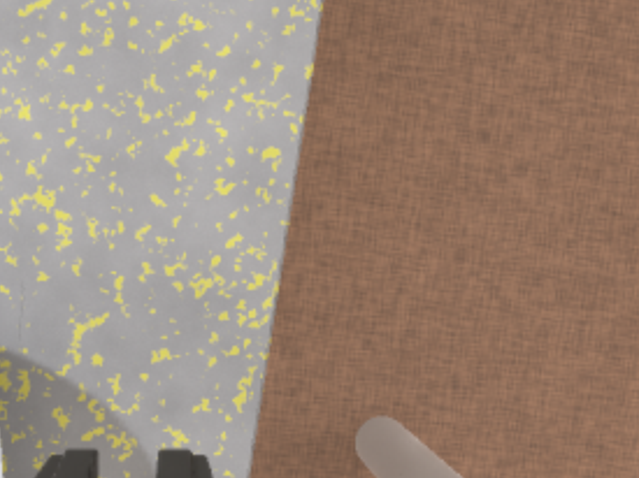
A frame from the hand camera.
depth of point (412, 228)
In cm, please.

100.3 cm

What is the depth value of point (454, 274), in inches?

40.4 in

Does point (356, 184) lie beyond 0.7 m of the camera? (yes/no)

yes

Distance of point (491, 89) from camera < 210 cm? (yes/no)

yes

